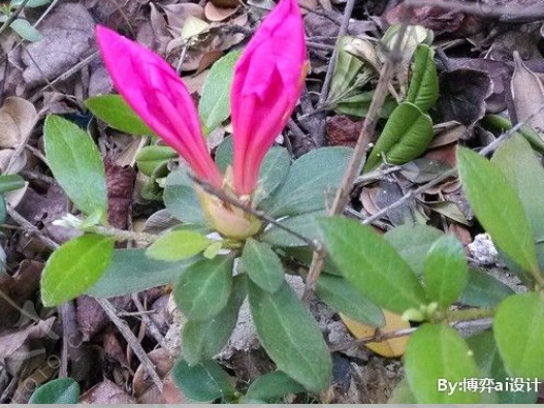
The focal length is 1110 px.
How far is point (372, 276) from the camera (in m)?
0.21
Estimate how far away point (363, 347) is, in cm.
25.4
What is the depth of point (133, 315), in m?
0.27
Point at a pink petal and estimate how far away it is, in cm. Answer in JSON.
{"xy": [266, 90], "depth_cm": 21.7}
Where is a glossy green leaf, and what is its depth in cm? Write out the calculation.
Position in the image: (499, 209)
Opposite edges: (462, 148), (537, 274)
Apparent span = √((537 - 462)² + (274 - 148)²) = 147 px
True span ≈ 3.0 cm
Distance = focal length × true span / apparent span = 1110 × 3.0 / 147 = 22.7 cm
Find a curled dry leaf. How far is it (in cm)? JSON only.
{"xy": [533, 101], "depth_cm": 26.9}
